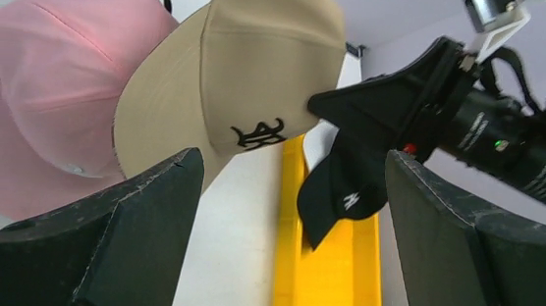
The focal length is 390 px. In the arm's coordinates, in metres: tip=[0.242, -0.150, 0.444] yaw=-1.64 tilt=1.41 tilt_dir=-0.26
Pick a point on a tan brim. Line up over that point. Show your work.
Tan brim: pixel (158, 126)
Spot straight below the gripper: left of the image
Error right in the image ≈ 0.019 m
Error up in the image ≈ 0.062 m
Image right, in the arm's axes = (cos(yaw), sin(yaw)) = (cos(-1.64), sin(-1.64)) = (-0.069, -0.998)
Image up, in the arm's axes = (-sin(yaw), cos(yaw)) = (0.998, -0.069)
Move = error right * image right + error up * image up = 0.019 * (-0.069, -0.998) + 0.062 * (0.998, -0.069) = (0.061, -0.023) m
Target = tip + move = (0.242, -0.150) + (0.061, -0.023) = (0.303, -0.173) m
Distance to move = sqrt(0.061^2 + (-0.023)^2) = 0.065 m
Lined up to begin with (within 0.02 m)? 0.065 >= 0.02, so no
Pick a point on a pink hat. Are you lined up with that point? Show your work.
Pink hat: pixel (75, 38)
Spot straight below the gripper: left of the image
Error right in the image ≈ -0.040 m (as if seen from straight overhead; perspective puts the point's pixel right of the landing spot)
Error up in the image ≈ 0.128 m
Image right, in the arm's axes = (cos(yaw), sin(yaw)) = (cos(-1.64), sin(-1.64)) = (-0.069, -0.998)
Image up, in the arm's axes = (-sin(yaw), cos(yaw)) = (0.998, -0.069)
Move = error right * image right + error up * image up = -0.040 * (-0.069, -0.998) + 0.128 * (0.998, -0.069) = (0.131, 0.031) m
Target = tip + move = (0.242, -0.150) + (0.131, 0.031) = (0.373, -0.119) m
Distance to move = sqrt(0.131^2 + 0.031^2) = 0.135 m
Lined up (within 0.02 m)? 0.135 >= 0.02, so no
